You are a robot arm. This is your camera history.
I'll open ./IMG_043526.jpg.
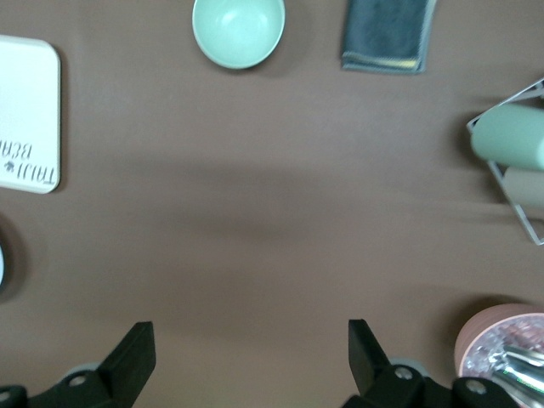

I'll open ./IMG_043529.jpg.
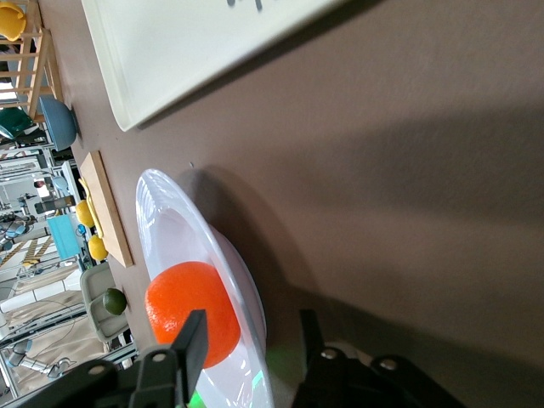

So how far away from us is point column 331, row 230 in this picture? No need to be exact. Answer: 15 centimeters
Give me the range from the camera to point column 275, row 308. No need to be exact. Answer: 21 centimeters
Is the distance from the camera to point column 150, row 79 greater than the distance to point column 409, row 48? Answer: yes
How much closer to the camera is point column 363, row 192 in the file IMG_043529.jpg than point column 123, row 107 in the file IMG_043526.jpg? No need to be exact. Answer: 44 centimeters
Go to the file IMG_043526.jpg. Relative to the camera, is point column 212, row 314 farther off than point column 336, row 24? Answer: yes
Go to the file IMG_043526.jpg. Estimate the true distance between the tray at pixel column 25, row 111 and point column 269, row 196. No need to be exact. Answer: 47 centimeters
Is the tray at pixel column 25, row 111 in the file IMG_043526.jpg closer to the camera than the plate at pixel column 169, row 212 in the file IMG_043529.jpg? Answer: no
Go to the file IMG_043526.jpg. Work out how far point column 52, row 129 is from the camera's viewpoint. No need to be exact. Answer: 59 centimeters
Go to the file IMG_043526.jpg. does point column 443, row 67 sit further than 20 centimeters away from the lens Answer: yes
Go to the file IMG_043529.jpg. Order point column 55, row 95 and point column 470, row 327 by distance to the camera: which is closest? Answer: point column 470, row 327
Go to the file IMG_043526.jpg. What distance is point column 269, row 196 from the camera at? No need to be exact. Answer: 57 centimeters
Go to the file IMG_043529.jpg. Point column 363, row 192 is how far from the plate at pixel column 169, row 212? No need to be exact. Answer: 18 centimeters
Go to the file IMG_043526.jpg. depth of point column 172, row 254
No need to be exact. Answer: 61 centimeters
